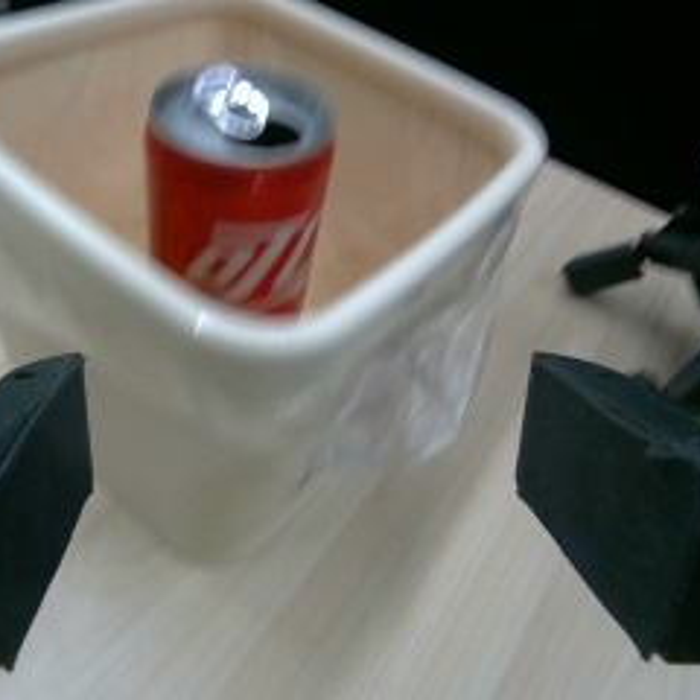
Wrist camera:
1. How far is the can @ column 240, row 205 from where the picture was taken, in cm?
17.9 cm
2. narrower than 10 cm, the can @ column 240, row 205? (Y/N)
Y
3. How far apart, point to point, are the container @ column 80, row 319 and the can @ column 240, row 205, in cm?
5.4 cm
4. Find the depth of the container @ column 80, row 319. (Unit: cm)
16.9 cm
